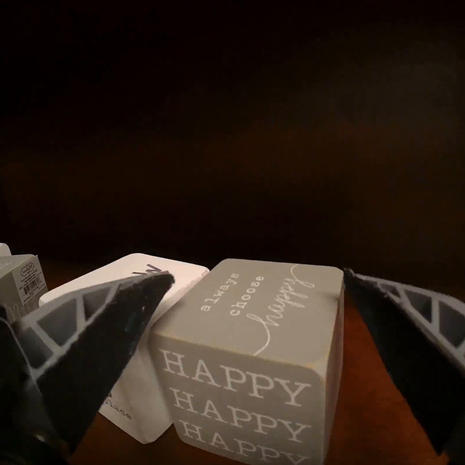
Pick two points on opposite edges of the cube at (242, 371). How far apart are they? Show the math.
True size ≈ 9.8 cm
Opposite edges: (230, 457), (258, 261)
Size in the image = √((258 - 230)² + (457 - 261)²) = 198 px
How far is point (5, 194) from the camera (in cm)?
49.5
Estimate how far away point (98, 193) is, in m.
0.411
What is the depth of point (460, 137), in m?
0.257
